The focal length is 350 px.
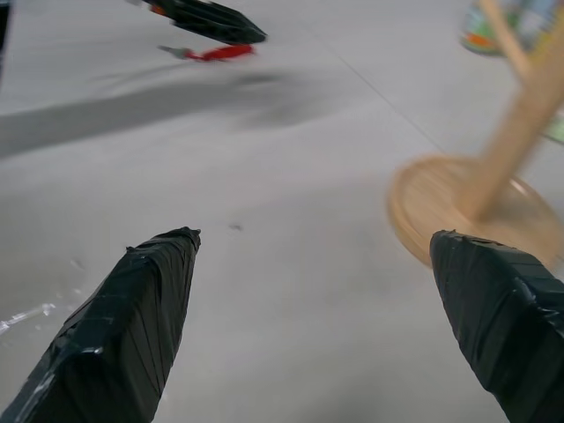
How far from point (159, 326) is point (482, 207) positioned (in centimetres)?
23.8

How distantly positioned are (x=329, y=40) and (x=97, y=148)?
328 millimetres

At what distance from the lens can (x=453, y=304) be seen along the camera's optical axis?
87mm

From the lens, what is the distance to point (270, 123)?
337mm

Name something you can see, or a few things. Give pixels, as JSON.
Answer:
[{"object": "red keychain", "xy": [214, 53]}]

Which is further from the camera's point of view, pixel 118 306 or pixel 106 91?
pixel 106 91

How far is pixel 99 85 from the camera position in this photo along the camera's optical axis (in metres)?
0.378

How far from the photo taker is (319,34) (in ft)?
1.552

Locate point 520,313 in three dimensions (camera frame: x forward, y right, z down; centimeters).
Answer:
(6.2, 4.4, 1.9)

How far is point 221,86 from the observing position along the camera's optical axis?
1.241 ft

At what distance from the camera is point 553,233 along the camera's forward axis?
0.795 feet

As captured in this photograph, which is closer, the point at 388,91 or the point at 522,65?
the point at 522,65

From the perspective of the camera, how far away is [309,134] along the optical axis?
327 mm

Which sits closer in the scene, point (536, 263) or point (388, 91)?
point (536, 263)

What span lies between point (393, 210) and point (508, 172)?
0.252ft

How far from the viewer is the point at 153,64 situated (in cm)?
40.7

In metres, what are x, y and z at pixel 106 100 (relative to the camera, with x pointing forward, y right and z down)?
(0.361, -0.178, -0.114)
